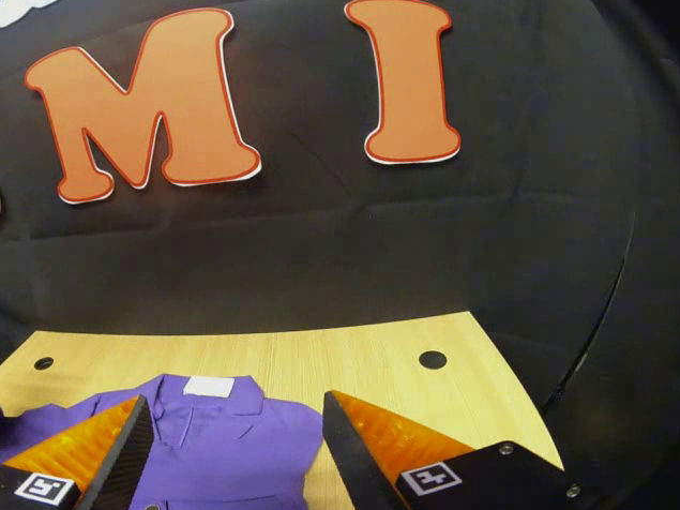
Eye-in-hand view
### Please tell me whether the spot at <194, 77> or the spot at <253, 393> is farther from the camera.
The spot at <253, 393>.

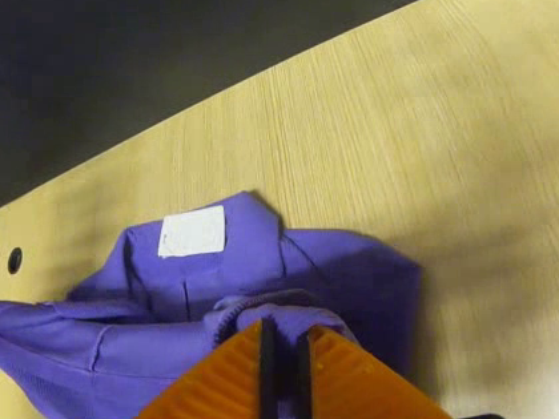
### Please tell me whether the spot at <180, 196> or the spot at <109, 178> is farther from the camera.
The spot at <109, 178>.

